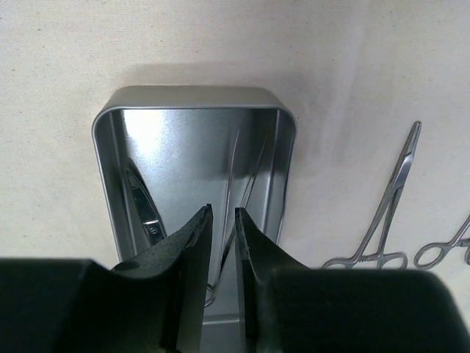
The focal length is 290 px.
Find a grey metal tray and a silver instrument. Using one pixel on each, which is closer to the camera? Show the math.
Grey metal tray: at (203, 145), depth ~ 15.7 cm
Silver instrument: at (393, 190), depth ~ 19.1 cm
Compare the depths: 15.7 < 19.1
Closer: grey metal tray
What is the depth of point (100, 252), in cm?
18.8
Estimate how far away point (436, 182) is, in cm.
19.4
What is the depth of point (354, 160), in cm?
17.5
